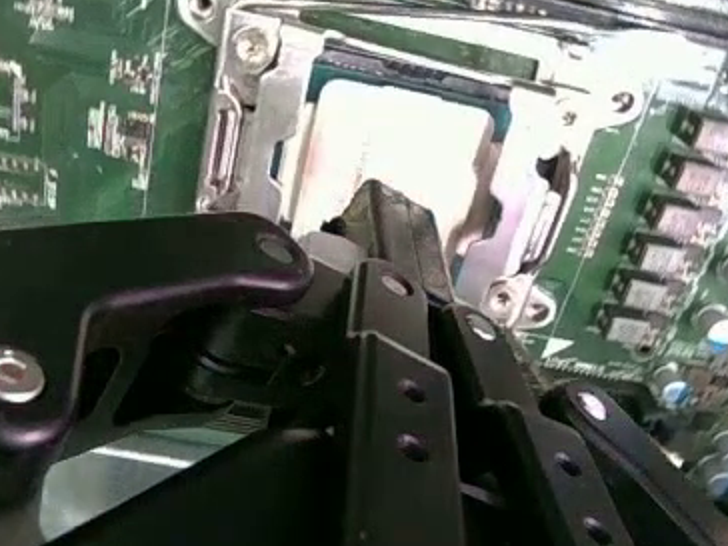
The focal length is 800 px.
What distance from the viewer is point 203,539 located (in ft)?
0.235

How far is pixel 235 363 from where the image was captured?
111 mm

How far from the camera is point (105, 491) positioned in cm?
20.9

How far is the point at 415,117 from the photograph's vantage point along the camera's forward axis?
17.3cm

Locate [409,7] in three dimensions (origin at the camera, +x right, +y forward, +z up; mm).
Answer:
(9, 168, 56)

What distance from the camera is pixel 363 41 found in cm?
17.0

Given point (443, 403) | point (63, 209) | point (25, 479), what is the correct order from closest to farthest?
point (25, 479) < point (443, 403) < point (63, 209)

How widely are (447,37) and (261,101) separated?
42 millimetres

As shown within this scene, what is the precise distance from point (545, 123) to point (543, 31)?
0.064 feet

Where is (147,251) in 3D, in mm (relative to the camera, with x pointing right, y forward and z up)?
(-28, 100, 3)

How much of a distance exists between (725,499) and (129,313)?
0.213m

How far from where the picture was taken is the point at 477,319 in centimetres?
13.3

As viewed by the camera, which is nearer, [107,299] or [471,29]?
[107,299]

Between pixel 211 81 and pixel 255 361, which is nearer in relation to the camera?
pixel 255 361

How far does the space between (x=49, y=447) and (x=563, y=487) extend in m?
0.056

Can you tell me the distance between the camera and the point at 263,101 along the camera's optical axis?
172mm

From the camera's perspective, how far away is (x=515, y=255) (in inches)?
7.12

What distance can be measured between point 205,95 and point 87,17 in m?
0.030

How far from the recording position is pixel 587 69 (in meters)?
0.176

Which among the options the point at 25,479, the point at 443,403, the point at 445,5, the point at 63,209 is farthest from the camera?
the point at 63,209

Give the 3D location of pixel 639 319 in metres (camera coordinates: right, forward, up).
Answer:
(0.069, 0.202, -0.012)

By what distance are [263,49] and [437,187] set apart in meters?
0.049

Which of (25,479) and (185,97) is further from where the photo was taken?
(185,97)
